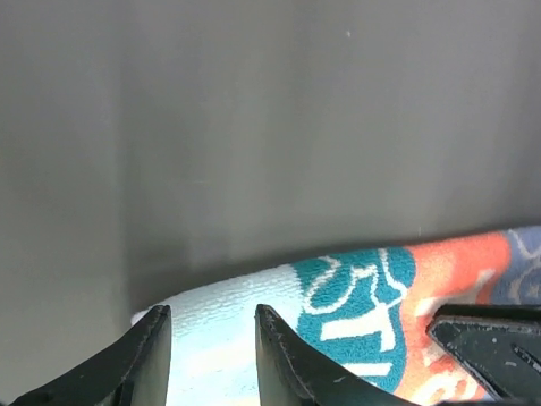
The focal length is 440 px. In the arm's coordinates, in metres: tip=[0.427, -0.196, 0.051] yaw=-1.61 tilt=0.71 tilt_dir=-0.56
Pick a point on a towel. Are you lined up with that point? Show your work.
Towel: pixel (363, 306)
Spot straight below the gripper: (180, 286)
Gap right in the image ≈ 0.083 m
Gap up in the image ≈ -0.017 m
Image right, in the arm's axes = (cos(yaw), sin(yaw)) = (cos(-1.61), sin(-1.61)) = (-0.039, -0.999)
Image up, in the arm's axes = (-sin(yaw), cos(yaw)) = (0.999, -0.039)
Move = gap right × image right + gap up × image up = 0.083 × (-0.039, -0.999) + (-0.017) × (0.999, -0.039) = (-0.020, -0.082) m
Goal = tip + move = (0.427, -0.196) + (-0.020, -0.082) = (0.407, -0.278) m
Length of the move = √((-0.020)² + (-0.082)²) = 0.084 m
Lined up (within 0.02 m)? 0.084 ≥ 0.02, so no
